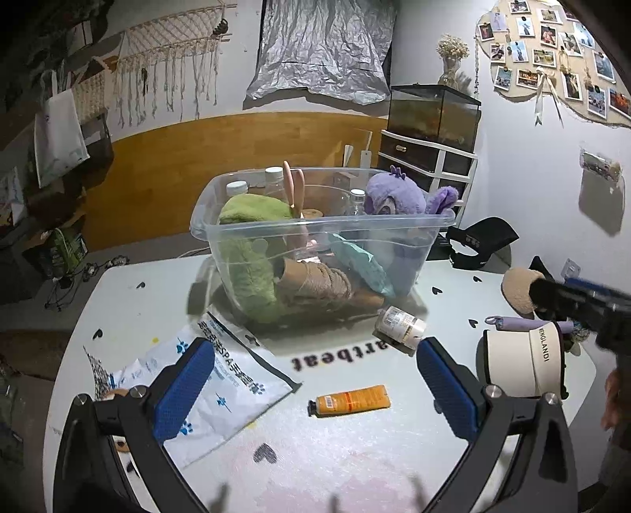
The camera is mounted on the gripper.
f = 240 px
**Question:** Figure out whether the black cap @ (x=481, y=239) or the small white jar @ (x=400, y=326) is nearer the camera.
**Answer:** small white jar

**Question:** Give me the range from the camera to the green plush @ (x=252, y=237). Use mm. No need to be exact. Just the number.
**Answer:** 252

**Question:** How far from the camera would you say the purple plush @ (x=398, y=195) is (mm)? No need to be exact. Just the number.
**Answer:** 337

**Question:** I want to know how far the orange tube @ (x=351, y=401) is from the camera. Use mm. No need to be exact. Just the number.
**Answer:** 284

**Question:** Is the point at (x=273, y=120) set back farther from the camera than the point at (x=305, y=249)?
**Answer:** Yes

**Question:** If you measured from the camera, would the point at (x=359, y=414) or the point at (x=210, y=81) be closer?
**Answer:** point at (x=359, y=414)

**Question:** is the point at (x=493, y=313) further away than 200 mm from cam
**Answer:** Yes

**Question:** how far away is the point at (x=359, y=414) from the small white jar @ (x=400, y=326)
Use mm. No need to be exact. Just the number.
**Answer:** 152

